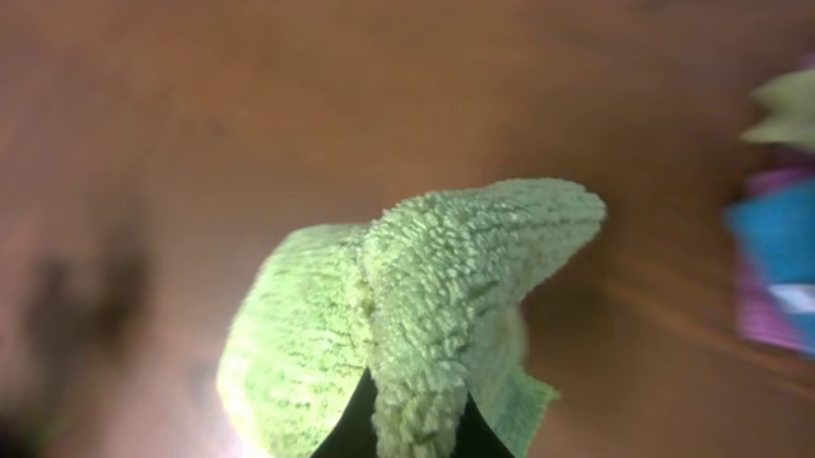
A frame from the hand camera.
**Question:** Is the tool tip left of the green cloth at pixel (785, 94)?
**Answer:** yes

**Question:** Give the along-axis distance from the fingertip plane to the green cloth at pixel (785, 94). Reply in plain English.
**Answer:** Looks like 9.9 inches.

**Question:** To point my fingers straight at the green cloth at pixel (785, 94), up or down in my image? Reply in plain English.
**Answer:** Looks like up.

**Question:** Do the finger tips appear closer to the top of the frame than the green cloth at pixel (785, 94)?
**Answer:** No.

